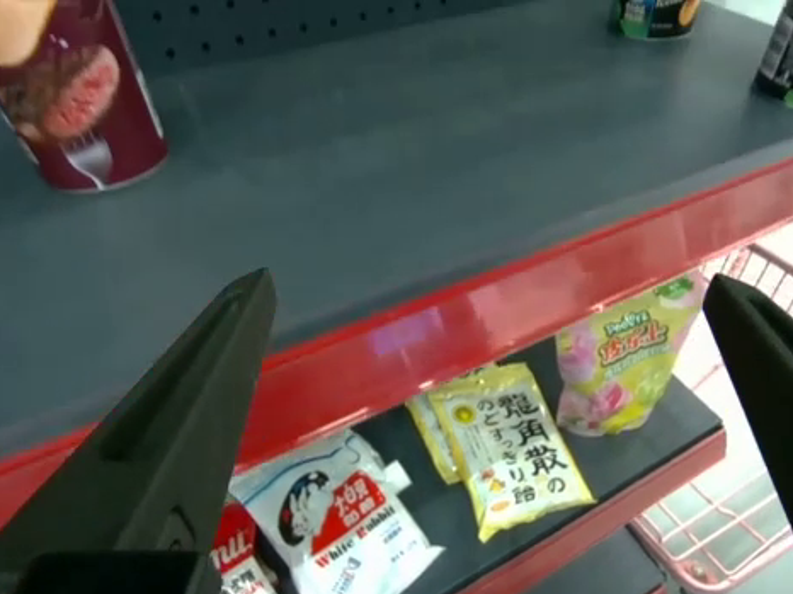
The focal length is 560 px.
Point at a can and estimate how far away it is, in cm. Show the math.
Pixel: (50, 57)
Edges: (1, 109), (127, 45)
Size in the image = sqrt((127 - 1)^2 + (109 - 45)^2) = 141 px
Actual size ≈ 6.5 cm
Distance = focal length * actual size / size in the image = 560 * 6.5 / 141 = 25.8 cm
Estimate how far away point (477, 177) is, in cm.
29.2
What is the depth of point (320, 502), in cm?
55.0
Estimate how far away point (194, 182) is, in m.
0.298
